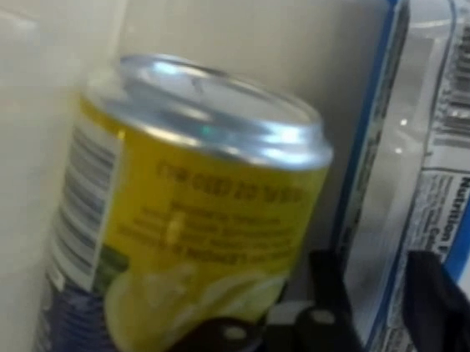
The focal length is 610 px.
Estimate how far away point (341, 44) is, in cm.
17.1
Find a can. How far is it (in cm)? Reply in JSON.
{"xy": [199, 153], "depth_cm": 11.7}
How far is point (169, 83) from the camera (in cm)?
12.4
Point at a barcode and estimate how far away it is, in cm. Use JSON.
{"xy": [96, 148], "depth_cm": 12.3}
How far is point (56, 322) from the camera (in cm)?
14.0
